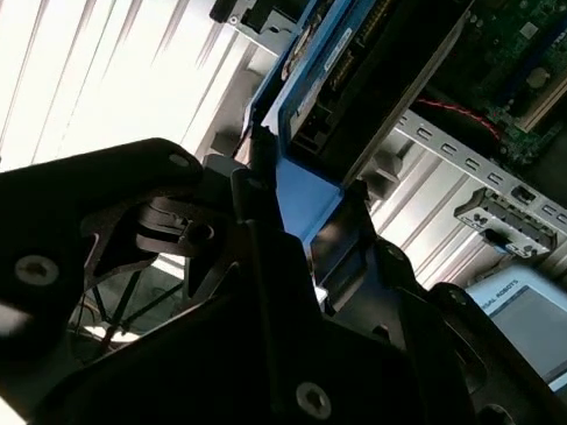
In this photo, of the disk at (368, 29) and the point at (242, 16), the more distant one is the point at (242, 16).
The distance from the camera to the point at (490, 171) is 336 mm.
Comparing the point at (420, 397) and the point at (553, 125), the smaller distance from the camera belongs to the point at (420, 397).
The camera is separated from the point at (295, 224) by 150 mm.
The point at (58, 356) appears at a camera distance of 67 mm.
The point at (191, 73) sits 475 mm from the camera.
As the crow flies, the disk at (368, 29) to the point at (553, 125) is 429 mm.
